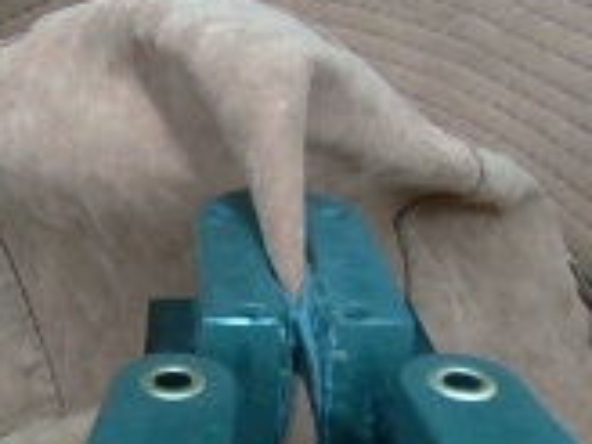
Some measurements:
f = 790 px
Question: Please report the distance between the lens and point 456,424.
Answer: That's 0.07 m.

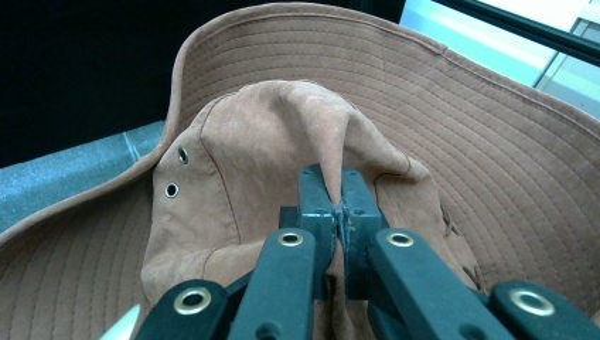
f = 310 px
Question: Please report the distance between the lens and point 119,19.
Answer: That's 1.00 m.

